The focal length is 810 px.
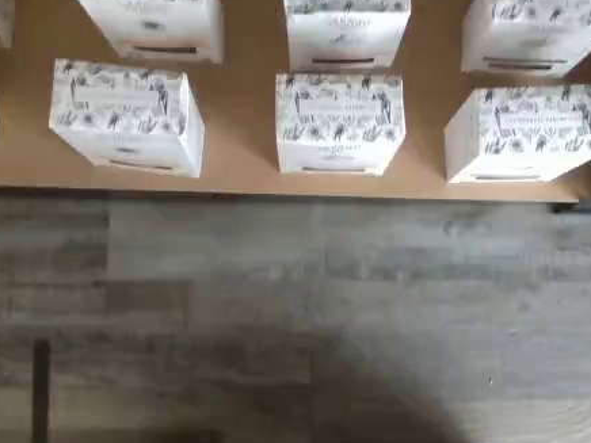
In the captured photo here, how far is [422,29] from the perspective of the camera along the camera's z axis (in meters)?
0.957

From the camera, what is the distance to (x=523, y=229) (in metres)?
1.006

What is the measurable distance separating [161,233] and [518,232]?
0.441 m

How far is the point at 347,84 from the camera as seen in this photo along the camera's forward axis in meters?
0.768

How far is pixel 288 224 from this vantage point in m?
1.008

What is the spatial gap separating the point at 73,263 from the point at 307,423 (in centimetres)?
34.1

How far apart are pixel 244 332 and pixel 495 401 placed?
31.4 cm

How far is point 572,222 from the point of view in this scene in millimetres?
1007

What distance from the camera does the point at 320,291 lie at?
0.996m

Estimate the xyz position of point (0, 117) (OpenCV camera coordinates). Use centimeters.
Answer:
(-33.3, -11.8, 94.3)

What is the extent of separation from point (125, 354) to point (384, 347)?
12.23 inches

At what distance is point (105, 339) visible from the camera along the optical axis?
991mm

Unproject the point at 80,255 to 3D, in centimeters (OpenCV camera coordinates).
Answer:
(-26.0, 4.1, 100.5)

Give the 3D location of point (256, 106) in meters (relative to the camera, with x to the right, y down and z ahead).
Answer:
(-0.045, -0.134, 0.953)

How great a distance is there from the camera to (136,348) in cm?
99.0

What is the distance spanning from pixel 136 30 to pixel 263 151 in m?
0.193

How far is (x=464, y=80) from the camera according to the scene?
3.117 feet

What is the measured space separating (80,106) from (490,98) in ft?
1.255
